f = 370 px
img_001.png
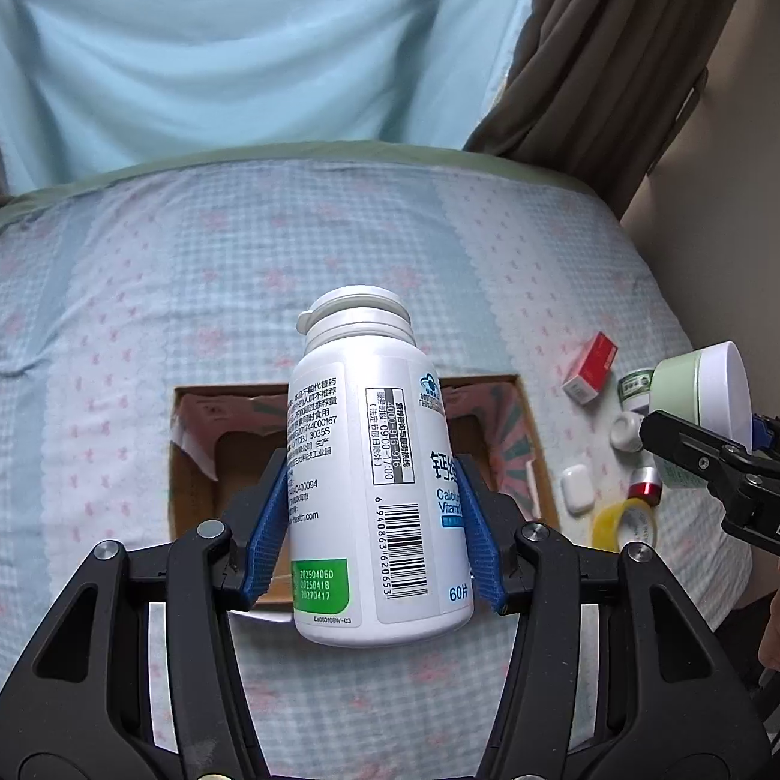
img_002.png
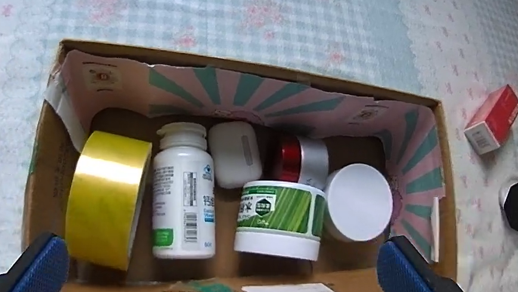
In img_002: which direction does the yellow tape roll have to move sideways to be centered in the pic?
right
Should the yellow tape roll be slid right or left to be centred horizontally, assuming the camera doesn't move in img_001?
left
